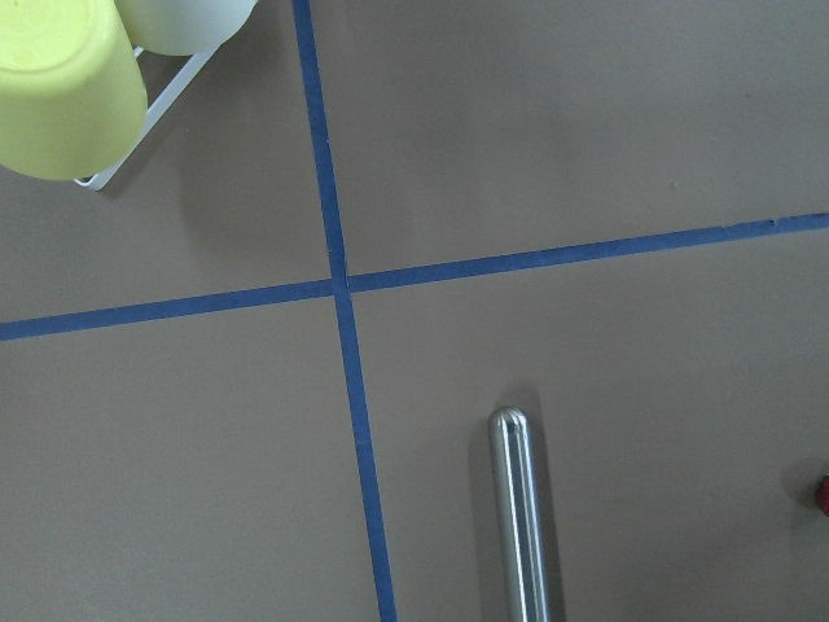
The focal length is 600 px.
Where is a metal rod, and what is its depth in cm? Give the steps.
Pixel: (516, 493)
Endpoints: (499, 517), (538, 513)
Apparent span = √((538 − 499)² + (517 − 513)²) = 39 px
True span ≈ 2.3 cm
Distance = focal length × true span / apparent span = 600 × 2.3 / 39 = 35.4 cm
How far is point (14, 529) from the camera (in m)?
0.342
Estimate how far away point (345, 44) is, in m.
0.346
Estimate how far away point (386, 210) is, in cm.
35.1
